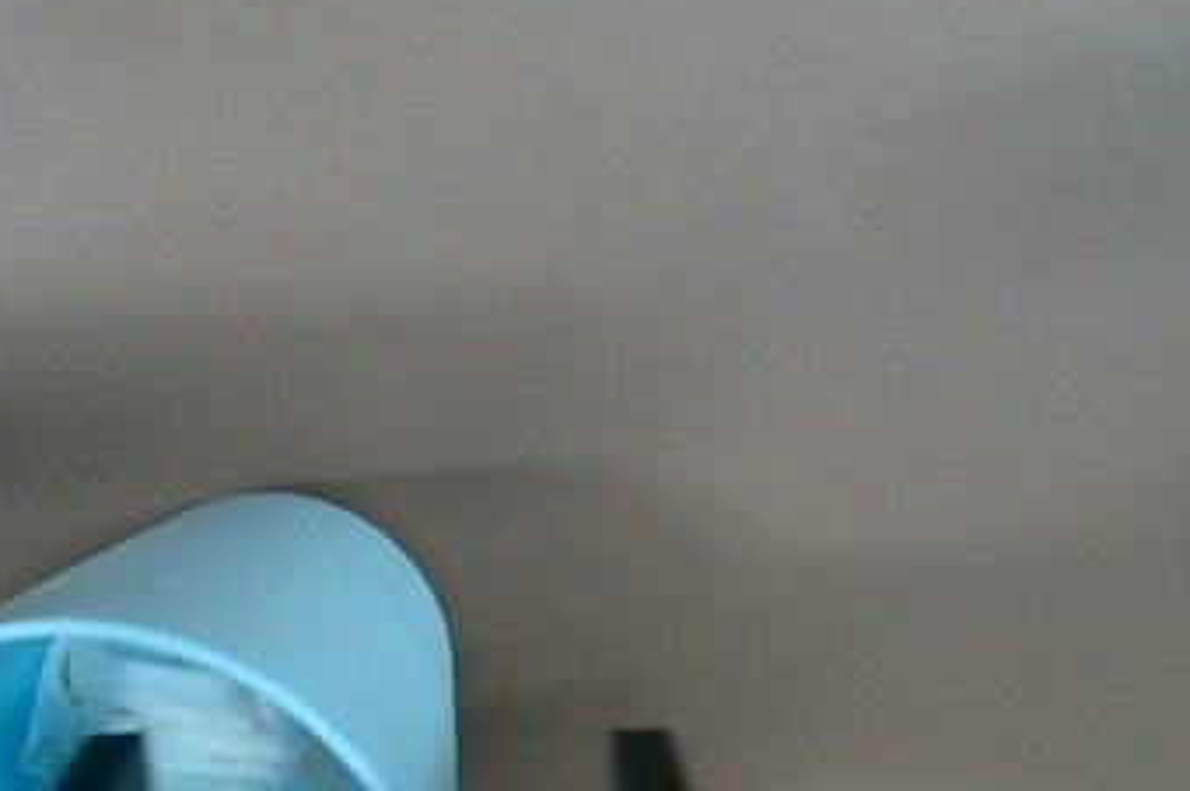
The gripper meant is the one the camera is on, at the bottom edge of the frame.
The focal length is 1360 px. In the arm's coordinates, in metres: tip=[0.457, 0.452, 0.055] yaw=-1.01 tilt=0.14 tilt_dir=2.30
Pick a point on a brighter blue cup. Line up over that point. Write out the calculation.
Brighter blue cup: pixel (278, 593)
Spot straight below the gripper: (442, 627)
Error right in the picture ≈ -0.009 m
Error up in the picture ≈ 0.029 m
Picture right, in the arm's axes = (cos(yaw), sin(yaw)) = (cos(-1.01), sin(-1.01)) = (0.532, -0.847)
Picture up, in the arm's axes = (-sin(yaw), cos(yaw)) = (0.847, 0.532)
Move = error right * picture right + error up * picture up = -0.009 * (0.532, -0.847) + 0.029 * (0.847, 0.532) = (0.020, 0.023) m
Target = tip + move = (0.457, 0.452) + (0.020, 0.023) = (0.477, 0.475) m
Distance to move = sqrt(0.020^2 + 0.023^2) = 0.030 m
Lined up before moving (within 0.02 m)? 0.030 >= 0.02, so no
